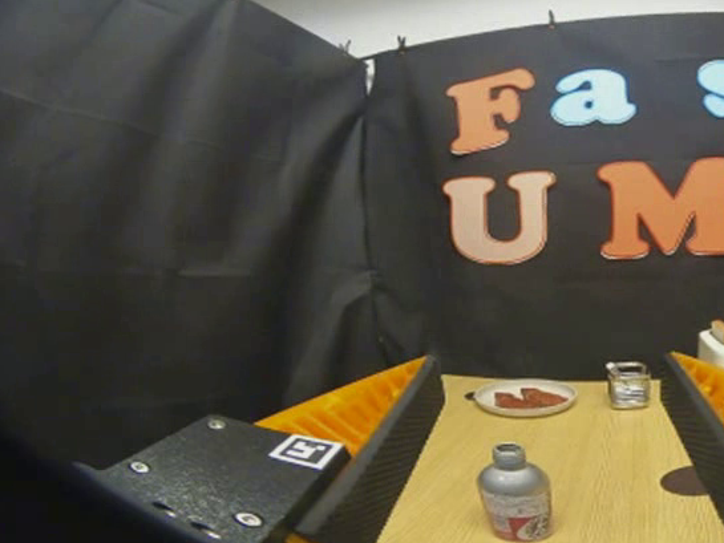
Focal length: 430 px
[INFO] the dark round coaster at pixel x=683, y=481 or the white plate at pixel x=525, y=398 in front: the dark round coaster
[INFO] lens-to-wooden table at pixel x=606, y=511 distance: 0.429 metres
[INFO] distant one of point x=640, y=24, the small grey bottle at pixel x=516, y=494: point x=640, y=24
